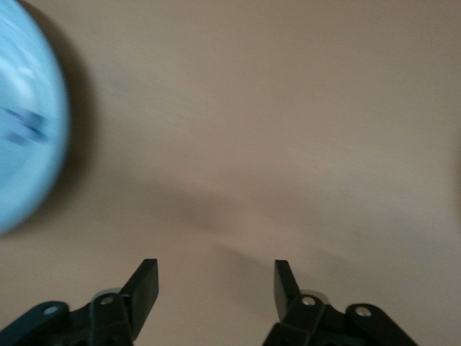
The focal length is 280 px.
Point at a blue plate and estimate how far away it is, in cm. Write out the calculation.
Position in the image: (34, 107)
Endpoints: (34, 23), (34, 210)
Size in pixels = 210 - 23 = 187 px
Physical size ~ 14.0 cm
Distance from the camera = focal length * physical size / size in pixels = 280 * 14.0 / 187 = 21.0 cm
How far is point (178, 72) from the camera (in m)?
0.21
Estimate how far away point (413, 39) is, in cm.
20.8
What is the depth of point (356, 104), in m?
0.21
